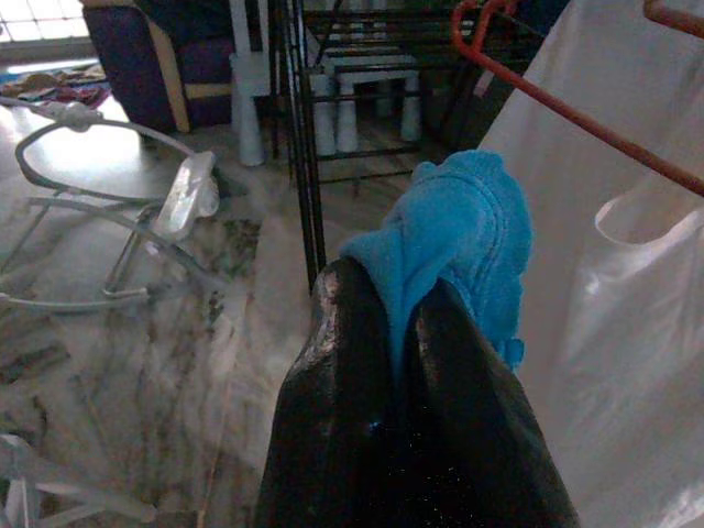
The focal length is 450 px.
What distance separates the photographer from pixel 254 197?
4.175 ft

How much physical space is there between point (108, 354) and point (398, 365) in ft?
3.126

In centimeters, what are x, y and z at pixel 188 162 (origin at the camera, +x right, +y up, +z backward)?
(-41.1, 24.8, -108.5)

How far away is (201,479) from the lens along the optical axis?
2.346 feet

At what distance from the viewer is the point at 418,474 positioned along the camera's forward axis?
0.061 metres

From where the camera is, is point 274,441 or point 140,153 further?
point 140,153

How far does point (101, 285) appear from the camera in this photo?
990 millimetres

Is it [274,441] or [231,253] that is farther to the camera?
[231,253]

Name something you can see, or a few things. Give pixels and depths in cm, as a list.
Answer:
- blue cloth (462,243): 8.4 cm

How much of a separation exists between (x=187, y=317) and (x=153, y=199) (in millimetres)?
443

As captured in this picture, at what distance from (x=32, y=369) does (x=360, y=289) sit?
0.995m

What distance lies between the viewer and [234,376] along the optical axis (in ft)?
2.793

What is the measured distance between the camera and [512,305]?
0.102 meters

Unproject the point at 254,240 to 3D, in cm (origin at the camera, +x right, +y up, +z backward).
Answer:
(-26.1, 6.0, -113.7)

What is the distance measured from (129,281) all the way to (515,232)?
3.493 feet

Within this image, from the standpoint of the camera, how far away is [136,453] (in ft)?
2.419

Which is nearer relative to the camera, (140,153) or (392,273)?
(392,273)

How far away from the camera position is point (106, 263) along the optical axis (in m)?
1.043
